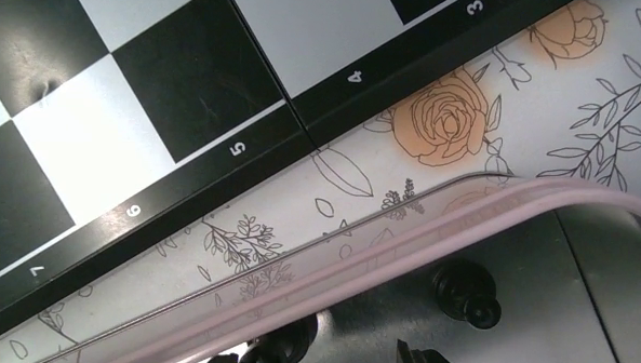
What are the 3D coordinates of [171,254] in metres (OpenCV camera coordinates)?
(-0.044, 0.022, 0.135)

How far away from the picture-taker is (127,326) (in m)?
0.135

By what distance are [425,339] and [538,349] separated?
0.103ft

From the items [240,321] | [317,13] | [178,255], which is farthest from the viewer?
[178,255]

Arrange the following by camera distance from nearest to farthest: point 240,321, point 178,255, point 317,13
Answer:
point 240,321
point 317,13
point 178,255

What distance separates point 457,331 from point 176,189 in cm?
8.5

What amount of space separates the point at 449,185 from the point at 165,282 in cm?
8.6

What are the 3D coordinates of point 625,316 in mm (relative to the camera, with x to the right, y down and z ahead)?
(78, 35, 116)

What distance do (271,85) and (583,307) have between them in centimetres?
10.2

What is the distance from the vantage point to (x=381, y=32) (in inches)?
4.42

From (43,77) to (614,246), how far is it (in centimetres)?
14.6

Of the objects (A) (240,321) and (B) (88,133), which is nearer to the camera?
(A) (240,321)

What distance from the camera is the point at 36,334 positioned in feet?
0.458

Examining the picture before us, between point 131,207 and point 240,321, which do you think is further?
point 131,207

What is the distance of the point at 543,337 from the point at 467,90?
0.071 metres

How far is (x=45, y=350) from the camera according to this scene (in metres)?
0.140

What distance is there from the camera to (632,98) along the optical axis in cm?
12.4

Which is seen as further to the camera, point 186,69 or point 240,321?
point 186,69

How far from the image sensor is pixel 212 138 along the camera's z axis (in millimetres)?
116

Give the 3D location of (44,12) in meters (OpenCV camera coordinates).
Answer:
(-0.069, -0.042, 0.117)

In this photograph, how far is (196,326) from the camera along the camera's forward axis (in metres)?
0.103

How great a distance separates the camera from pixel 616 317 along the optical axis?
120mm

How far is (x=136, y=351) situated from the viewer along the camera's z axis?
4.12 inches
